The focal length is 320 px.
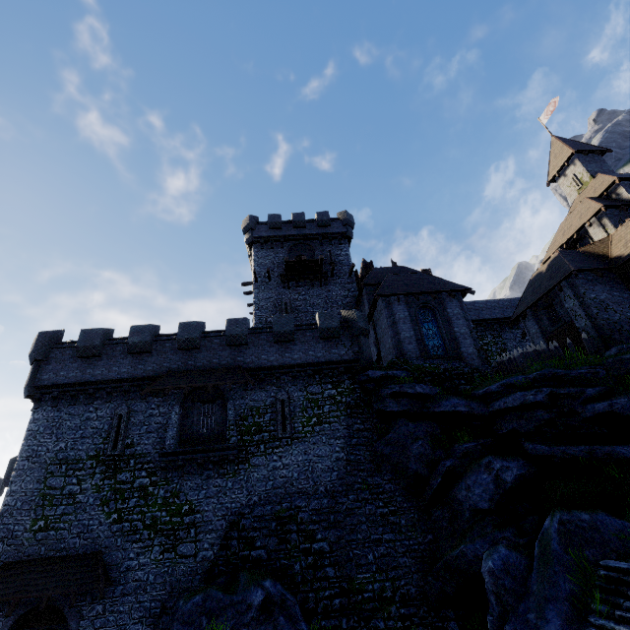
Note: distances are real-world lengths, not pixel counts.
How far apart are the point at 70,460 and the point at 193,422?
21.2ft

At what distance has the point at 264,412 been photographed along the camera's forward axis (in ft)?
61.2

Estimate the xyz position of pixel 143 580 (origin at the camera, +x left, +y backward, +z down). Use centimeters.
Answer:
(804, -1474, 1242)

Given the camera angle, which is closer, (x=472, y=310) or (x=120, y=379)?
(x=120, y=379)

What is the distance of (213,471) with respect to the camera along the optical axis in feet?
55.2

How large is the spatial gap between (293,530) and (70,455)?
41.9 feet

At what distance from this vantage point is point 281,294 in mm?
29312

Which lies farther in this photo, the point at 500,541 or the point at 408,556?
the point at 408,556

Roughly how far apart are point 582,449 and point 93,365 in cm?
2558

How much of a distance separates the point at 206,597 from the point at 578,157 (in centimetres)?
4667

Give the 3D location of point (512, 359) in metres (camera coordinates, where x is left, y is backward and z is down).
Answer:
(-12.18, -19.44, 2.76)

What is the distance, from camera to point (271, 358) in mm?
19875

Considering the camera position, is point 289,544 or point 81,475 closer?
point 289,544

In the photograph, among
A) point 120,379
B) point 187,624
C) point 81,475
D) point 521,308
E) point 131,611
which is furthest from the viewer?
point 521,308

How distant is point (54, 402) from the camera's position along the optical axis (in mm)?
18438

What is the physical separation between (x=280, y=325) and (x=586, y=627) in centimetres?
1713

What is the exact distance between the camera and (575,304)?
67.0 ft

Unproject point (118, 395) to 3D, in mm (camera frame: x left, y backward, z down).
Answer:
(11748, -18844, 4799)

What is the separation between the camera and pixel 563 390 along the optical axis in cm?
1403

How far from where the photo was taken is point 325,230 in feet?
107

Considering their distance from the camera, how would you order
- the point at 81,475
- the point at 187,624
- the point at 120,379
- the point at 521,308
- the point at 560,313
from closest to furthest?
the point at 187,624 < the point at 81,475 < the point at 120,379 < the point at 560,313 < the point at 521,308

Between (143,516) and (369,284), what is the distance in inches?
832

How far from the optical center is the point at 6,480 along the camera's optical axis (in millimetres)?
21844
